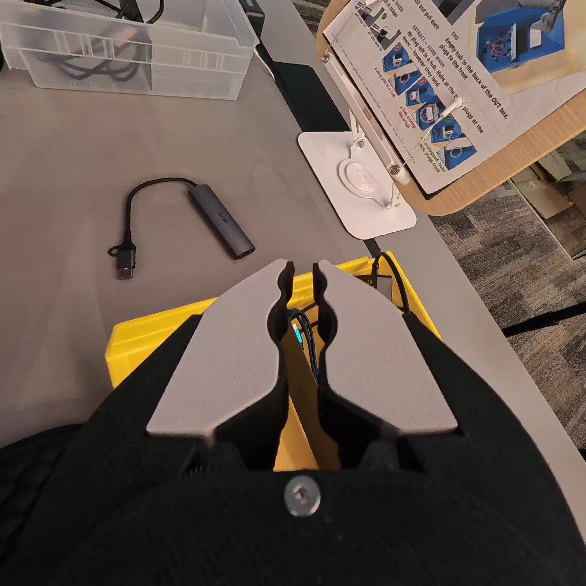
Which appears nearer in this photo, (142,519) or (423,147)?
(142,519)

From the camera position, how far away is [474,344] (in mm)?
479

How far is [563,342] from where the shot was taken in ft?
5.64

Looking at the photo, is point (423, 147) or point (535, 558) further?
point (423, 147)

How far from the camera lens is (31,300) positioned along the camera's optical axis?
304mm

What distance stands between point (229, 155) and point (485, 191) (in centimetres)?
34.7

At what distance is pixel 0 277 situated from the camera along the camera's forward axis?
30.3cm

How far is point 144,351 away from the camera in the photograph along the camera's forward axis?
0.28m

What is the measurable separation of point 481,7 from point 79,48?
44.8 cm

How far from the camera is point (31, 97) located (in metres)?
0.39

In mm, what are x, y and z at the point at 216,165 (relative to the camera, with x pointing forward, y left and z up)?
(443, 109, 187)

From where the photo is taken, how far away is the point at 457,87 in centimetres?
31.2

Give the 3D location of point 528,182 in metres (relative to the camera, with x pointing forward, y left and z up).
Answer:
(2.426, -1.967, 0.932)

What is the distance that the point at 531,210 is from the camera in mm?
2251

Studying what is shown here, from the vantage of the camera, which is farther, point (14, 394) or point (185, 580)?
point (14, 394)

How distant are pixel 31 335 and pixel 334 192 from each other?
16.62 inches

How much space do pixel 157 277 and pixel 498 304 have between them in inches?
72.33
